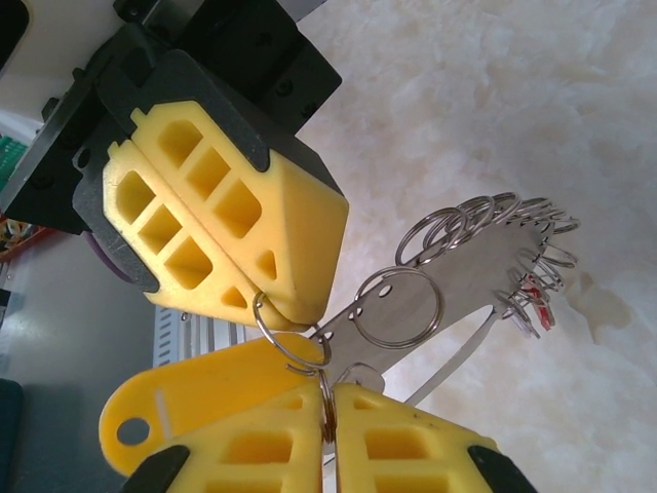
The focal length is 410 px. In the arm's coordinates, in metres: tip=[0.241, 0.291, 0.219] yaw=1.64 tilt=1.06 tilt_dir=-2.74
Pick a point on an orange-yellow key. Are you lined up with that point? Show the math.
Orange-yellow key: at (195, 395)
Spot straight below the gripper: (496, 450)
Error right in the image ≈ -0.020 m
Error up in the image ≈ -0.001 m
Image right, in the arm's axes = (cos(yaw), sin(yaw)) = (cos(1.64), sin(1.64)) = (-0.069, 0.998)
Image up, in the arm's axes = (-sin(yaw), cos(yaw)) = (-0.998, -0.069)
Move = error right × image right + error up × image up = -0.020 × (-0.069, 0.998) + (-0.001) × (-0.998, -0.069) = (0.002, -0.020) m
Goal = tip + move = (0.241, 0.291) + (0.002, -0.020) = (0.243, 0.271) m
Distance to move = √(0.002² + (-0.020)²) = 0.02010 m
Lined up (within 0.02 m)? 0.02010 ≥ 0.02, so no
